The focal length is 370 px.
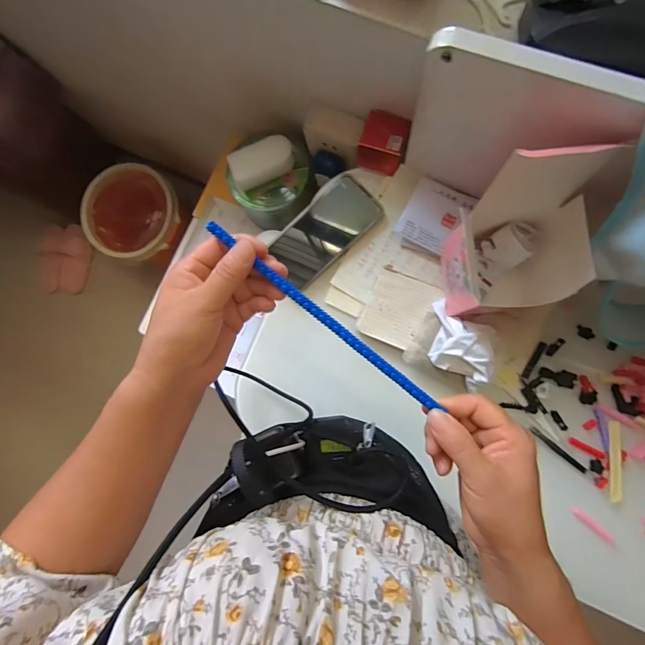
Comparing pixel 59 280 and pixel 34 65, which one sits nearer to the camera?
pixel 34 65

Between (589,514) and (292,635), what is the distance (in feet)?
1.413

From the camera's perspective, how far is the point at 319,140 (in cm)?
53.4

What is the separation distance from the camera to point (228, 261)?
0.853ft

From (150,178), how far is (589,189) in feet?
3.605

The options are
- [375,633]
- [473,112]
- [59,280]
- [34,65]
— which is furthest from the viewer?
[59,280]

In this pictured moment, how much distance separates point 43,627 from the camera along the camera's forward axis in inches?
8.18

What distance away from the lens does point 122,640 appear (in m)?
0.167

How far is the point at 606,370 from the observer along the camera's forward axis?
0.447 meters

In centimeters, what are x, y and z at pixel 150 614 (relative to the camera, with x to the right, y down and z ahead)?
(-7.9, 13.3, 17.1)

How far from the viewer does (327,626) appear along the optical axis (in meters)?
0.173

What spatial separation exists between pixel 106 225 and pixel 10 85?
0.365 m

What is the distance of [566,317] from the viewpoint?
455mm

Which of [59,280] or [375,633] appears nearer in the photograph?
[375,633]

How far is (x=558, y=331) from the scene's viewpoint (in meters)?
0.455

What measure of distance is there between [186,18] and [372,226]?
0.841 m

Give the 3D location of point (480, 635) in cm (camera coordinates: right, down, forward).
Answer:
(8.1, 16.0, 19.1)

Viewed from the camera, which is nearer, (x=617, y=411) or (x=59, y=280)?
(x=617, y=411)

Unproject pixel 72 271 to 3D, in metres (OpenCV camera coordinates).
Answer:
(-0.886, -0.180, 1.327)

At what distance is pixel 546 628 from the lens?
24.5 cm

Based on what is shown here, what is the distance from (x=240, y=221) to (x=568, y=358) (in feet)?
1.871

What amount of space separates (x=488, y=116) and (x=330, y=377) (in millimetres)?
390

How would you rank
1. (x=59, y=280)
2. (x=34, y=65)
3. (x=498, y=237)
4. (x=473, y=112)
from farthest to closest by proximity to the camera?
1. (x=59, y=280)
2. (x=34, y=65)
3. (x=473, y=112)
4. (x=498, y=237)
